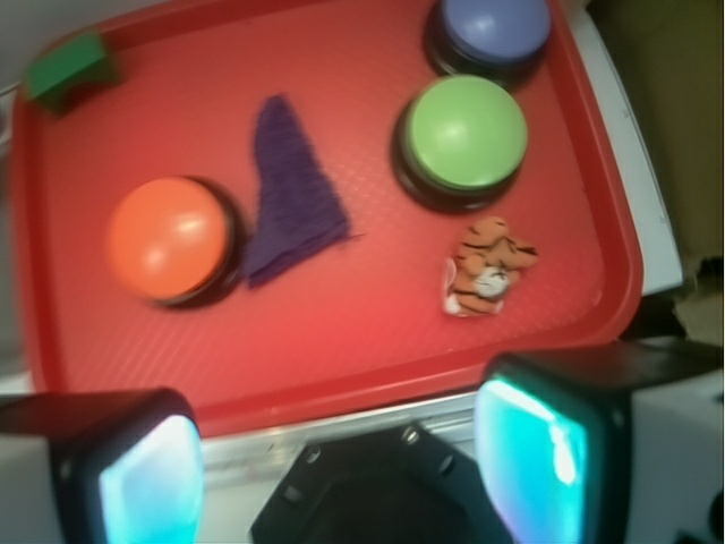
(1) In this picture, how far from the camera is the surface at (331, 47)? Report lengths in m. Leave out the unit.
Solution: 0.299
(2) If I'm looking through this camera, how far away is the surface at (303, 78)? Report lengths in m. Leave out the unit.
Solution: 0.296
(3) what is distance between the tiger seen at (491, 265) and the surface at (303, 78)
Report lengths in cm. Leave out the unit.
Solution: 20.8
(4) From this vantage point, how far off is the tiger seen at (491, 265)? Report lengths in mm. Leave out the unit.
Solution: 264
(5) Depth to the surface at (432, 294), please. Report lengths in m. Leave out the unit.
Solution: 0.278
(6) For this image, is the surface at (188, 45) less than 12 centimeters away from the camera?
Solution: No
